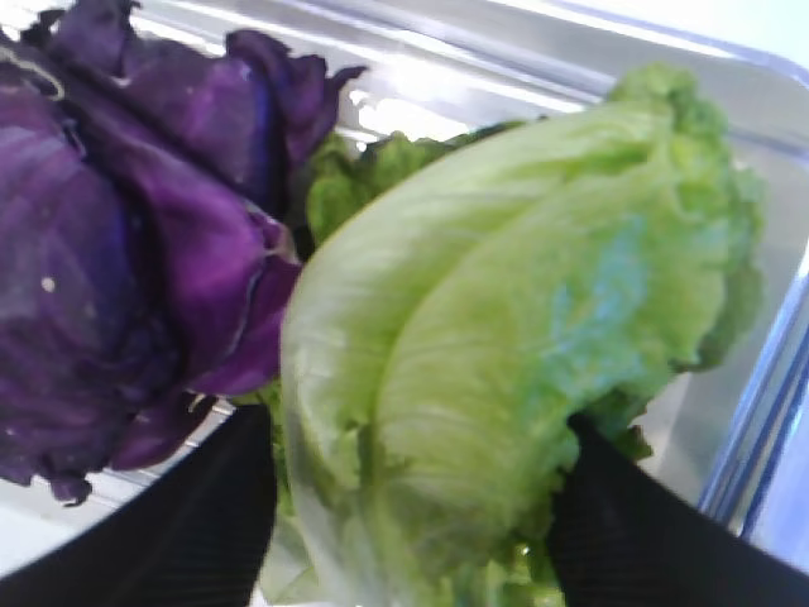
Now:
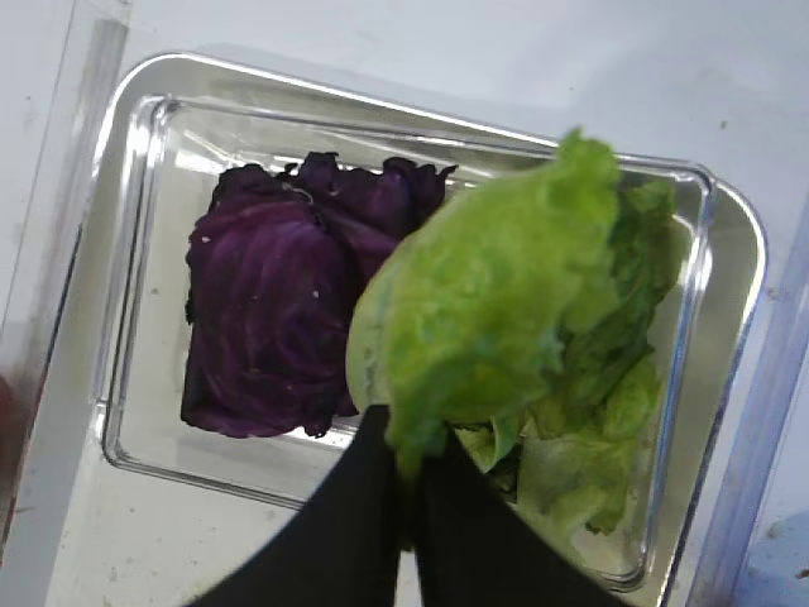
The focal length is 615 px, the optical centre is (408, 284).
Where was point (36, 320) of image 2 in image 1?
out of view
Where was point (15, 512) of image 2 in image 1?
out of view
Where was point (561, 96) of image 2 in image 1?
out of view
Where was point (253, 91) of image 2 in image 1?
out of view
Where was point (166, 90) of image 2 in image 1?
out of view
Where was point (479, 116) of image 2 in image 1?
out of view
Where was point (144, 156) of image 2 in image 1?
out of view
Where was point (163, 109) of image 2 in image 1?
out of view
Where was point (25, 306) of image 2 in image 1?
out of view
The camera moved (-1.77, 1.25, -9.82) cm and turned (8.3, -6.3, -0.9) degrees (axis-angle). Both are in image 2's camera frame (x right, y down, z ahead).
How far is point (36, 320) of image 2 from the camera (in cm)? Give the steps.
In image 1: out of view, so can't triangulate
Depth: about 27.8 cm
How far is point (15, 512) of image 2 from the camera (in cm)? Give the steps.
In image 1: out of view, so can't triangulate
Depth: about 27.4 cm
